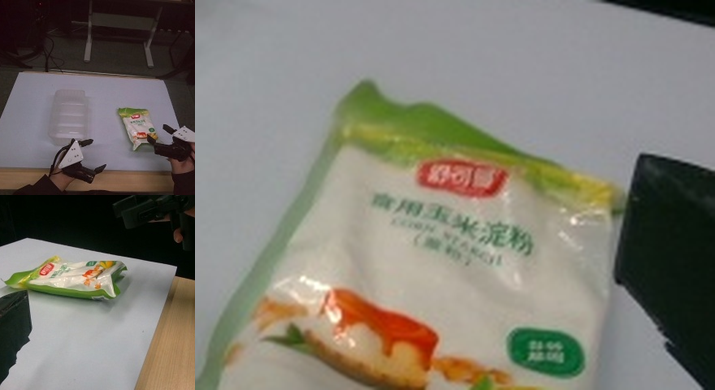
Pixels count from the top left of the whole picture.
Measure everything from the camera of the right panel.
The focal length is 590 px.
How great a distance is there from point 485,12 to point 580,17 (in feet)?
0.23

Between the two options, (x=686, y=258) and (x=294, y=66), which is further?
(x=294, y=66)

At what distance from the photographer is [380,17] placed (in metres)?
0.43

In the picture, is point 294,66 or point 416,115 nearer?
point 416,115

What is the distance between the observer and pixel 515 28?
17.16 inches

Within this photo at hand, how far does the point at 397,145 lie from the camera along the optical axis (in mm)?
289

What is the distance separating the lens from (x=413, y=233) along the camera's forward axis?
24.3 cm

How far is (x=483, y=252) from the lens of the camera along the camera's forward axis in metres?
0.25

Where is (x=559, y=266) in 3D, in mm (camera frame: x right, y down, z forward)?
(40, 29, 254)

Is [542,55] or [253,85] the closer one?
[253,85]

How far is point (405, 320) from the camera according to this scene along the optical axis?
206 mm

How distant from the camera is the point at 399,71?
14.88 inches

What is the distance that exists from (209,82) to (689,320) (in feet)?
1.07

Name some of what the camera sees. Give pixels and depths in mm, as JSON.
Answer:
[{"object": "packet", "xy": [407, 309], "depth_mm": 210}]

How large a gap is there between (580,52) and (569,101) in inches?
2.42

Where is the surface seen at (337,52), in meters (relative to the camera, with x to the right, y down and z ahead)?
(-0.078, -0.095, 0.385)

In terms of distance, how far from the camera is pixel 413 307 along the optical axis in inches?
8.36

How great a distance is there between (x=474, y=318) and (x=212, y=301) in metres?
0.11
